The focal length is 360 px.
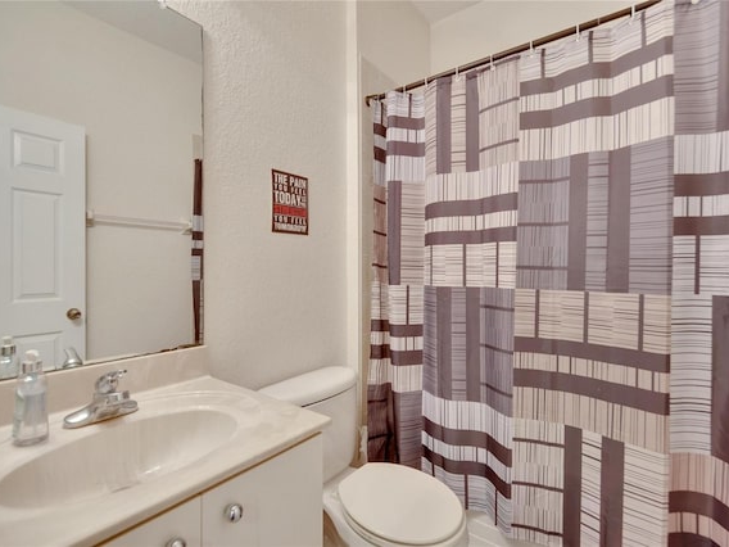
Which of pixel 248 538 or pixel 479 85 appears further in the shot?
pixel 479 85

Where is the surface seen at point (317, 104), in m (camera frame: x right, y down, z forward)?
(-0.20, -0.71, 1.49)

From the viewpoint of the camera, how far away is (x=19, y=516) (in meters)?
0.49

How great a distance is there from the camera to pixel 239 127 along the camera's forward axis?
1.19 metres

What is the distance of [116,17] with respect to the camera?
3.06ft

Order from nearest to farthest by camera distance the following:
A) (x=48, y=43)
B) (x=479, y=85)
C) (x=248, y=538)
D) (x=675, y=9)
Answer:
(x=248, y=538) < (x=48, y=43) < (x=675, y=9) < (x=479, y=85)

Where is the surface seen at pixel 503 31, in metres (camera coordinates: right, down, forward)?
(0.77, -1.34, 1.98)

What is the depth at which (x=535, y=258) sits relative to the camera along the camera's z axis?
1224mm

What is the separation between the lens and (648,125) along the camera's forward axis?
1.04 meters

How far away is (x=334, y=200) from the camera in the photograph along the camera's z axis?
5.18ft

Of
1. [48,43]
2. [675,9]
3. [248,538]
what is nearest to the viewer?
[248,538]

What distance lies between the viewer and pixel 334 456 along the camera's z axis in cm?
130

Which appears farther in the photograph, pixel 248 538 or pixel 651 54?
pixel 651 54

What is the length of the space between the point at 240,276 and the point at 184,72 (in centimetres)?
63

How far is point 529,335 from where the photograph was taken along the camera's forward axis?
1.24 meters

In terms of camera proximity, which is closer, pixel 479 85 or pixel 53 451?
pixel 53 451

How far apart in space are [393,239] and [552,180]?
24.9 inches

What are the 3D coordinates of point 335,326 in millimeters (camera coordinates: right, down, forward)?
(-129, 240, 1596)

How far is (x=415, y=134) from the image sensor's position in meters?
1.54

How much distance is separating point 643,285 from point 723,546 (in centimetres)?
80

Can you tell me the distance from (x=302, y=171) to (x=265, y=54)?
16.4 inches

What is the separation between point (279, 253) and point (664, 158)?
48.8 inches

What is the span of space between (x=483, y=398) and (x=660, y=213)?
0.85 meters
